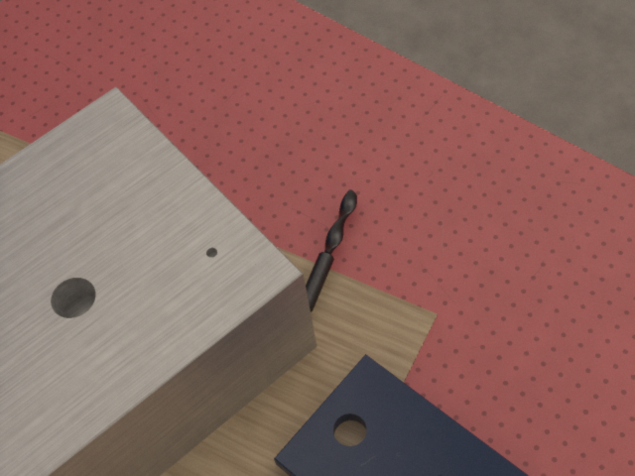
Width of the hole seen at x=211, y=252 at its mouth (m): 0.005 m
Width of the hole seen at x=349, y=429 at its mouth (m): 0.014 m
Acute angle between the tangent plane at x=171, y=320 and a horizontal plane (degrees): 0°
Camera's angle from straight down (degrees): 31°
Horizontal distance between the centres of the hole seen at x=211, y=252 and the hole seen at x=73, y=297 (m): 0.057 m
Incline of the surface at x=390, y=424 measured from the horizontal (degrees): 0°
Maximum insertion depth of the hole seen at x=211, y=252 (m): 0.004 m
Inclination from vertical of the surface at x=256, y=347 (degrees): 0°
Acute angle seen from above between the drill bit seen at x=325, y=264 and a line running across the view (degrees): 69°
